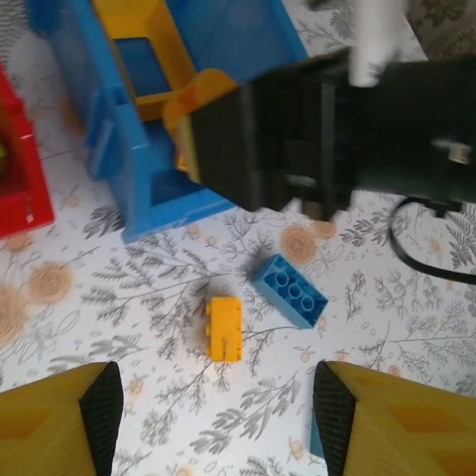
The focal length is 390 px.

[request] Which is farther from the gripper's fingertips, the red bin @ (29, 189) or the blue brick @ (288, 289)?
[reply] The blue brick.
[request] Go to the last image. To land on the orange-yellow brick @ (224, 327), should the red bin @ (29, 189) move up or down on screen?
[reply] Down.
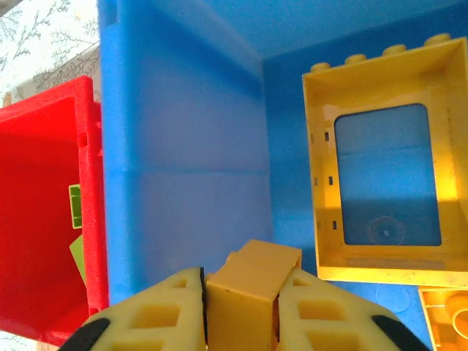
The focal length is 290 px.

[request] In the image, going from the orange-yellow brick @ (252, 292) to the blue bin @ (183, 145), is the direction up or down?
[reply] Up.
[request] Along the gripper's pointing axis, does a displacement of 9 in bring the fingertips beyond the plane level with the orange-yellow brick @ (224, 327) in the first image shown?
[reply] Yes.
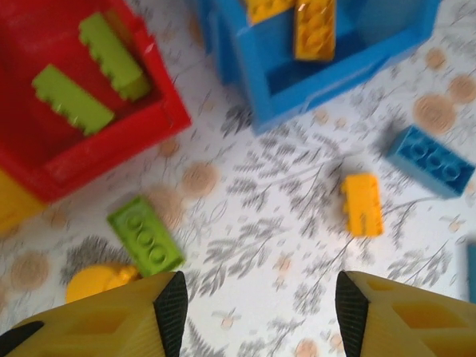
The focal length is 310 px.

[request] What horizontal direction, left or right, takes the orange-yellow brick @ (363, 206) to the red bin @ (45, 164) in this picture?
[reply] Left.
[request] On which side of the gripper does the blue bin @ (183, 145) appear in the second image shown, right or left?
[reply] Left.
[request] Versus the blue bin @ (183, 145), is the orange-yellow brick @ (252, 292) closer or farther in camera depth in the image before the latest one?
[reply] Closer.
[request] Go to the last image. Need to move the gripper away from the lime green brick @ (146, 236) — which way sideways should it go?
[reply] Right.
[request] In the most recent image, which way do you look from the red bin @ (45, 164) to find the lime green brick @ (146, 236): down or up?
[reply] Down.
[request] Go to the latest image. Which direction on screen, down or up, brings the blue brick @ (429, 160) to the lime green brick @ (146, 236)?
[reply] Down.
